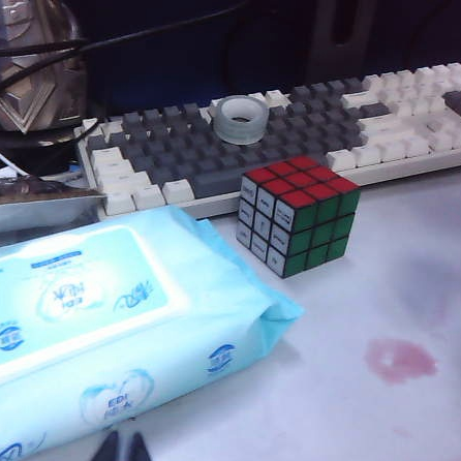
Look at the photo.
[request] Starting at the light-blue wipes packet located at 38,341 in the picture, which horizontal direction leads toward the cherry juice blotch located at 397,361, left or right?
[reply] Right.
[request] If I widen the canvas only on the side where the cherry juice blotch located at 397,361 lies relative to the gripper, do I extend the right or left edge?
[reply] Right.
